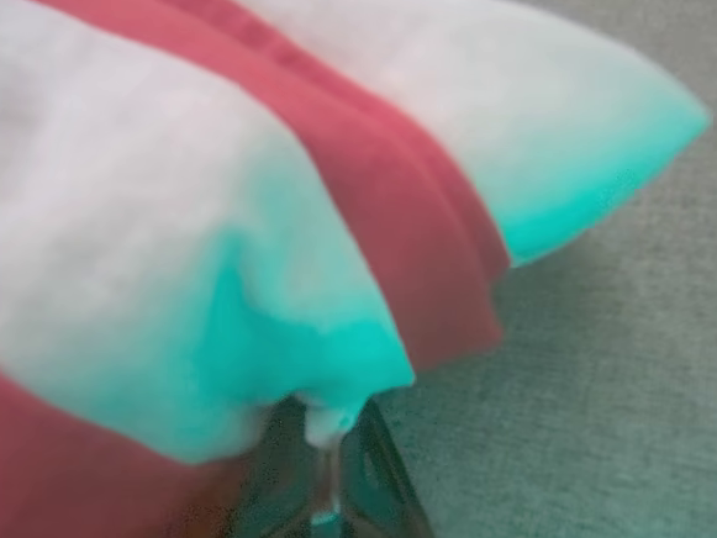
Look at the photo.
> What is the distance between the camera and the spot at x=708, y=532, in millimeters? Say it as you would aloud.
seventy-nine millimetres
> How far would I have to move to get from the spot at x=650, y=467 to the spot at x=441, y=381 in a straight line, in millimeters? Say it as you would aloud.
thirty-four millimetres
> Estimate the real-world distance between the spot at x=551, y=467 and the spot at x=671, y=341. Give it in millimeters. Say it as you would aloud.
thirty millimetres
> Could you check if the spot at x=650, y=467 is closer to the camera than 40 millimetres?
no
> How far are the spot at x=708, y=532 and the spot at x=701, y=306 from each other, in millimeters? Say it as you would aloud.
thirty-eight millimetres
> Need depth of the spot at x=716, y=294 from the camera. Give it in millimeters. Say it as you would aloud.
one hundred four millimetres
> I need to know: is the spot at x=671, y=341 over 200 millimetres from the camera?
no
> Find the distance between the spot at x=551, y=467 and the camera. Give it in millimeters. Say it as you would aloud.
eighty-nine millimetres
